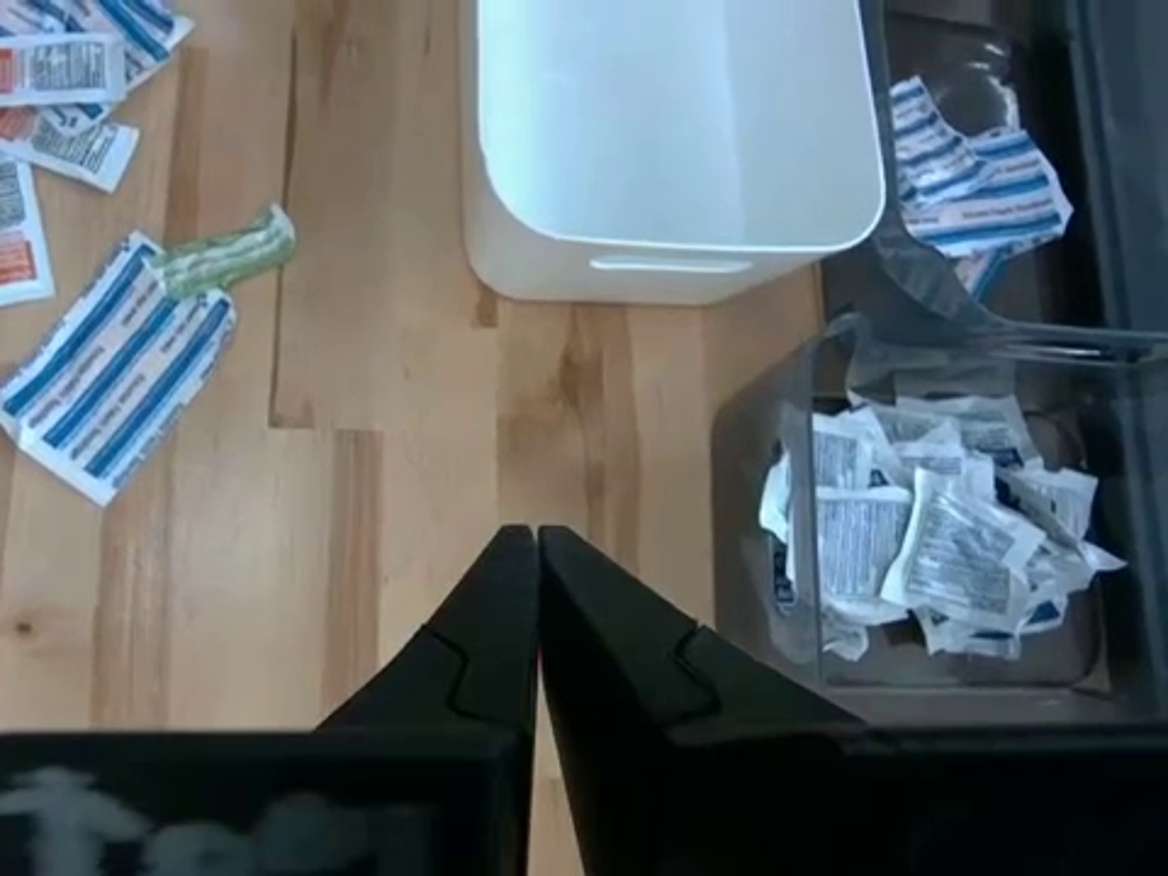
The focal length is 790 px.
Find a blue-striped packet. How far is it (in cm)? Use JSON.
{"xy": [88, 405], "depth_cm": 28.7}
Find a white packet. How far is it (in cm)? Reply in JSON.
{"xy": [3, 271], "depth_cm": 29.0}
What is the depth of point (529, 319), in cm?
32.4
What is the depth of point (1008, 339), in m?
0.285
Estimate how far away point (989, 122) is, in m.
0.372
